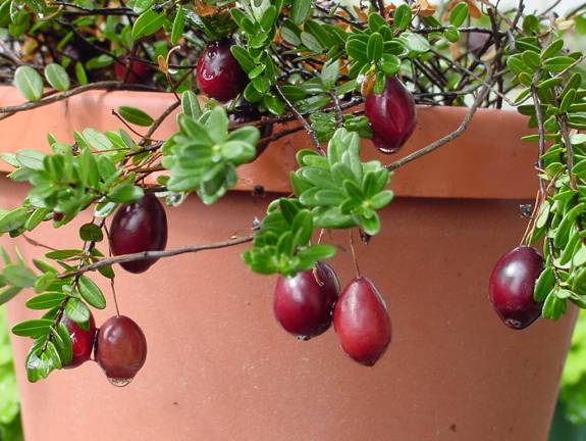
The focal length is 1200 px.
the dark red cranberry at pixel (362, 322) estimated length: 1.8 cm
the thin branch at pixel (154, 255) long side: 4.3 cm
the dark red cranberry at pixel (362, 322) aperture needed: 1.2 cm
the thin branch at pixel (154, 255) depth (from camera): 25.7 cm
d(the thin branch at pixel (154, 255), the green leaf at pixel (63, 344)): 3.5 cm
